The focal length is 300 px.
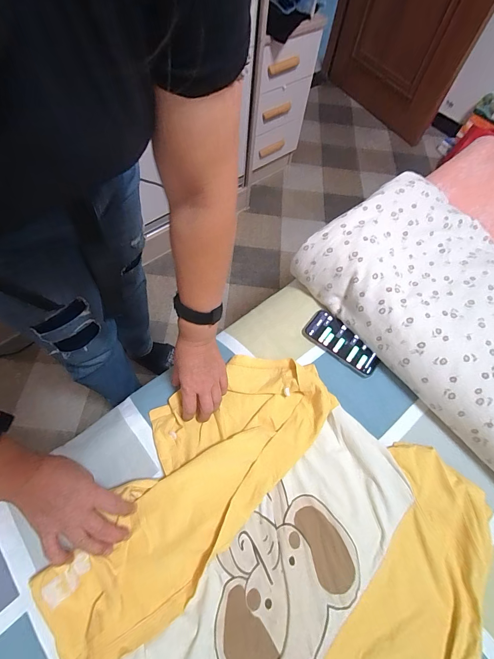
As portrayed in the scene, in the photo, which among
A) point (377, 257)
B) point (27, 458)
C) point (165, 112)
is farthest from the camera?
point (377, 257)

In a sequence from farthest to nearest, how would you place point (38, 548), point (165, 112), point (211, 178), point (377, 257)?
1. point (377, 257)
2. point (38, 548)
3. point (211, 178)
4. point (165, 112)

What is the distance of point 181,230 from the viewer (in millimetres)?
344

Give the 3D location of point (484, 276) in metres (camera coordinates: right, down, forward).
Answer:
(0.439, -0.097, 0.563)

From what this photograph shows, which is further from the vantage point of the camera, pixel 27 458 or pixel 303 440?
pixel 303 440

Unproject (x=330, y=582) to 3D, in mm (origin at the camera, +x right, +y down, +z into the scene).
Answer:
(114, 343, 413)

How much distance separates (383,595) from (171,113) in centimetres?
61.0

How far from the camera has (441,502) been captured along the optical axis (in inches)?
17.68

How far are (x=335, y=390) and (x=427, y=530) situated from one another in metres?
0.231

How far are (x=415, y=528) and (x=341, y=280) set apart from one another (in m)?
0.410

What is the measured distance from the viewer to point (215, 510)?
427 mm

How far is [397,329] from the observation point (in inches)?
20.40

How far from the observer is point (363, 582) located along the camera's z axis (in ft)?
1.345

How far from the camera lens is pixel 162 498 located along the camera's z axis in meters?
0.427

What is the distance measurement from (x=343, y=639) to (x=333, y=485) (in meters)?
0.176

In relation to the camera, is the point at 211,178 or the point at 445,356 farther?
the point at 445,356

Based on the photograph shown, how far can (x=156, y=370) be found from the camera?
3.626 ft

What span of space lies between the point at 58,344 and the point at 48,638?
0.430 metres

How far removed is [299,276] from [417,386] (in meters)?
0.297

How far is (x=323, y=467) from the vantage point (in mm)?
477

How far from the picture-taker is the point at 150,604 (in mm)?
385

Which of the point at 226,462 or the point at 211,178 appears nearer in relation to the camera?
the point at 211,178

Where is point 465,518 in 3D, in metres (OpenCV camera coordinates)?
(0.315, 0.272, 0.440)
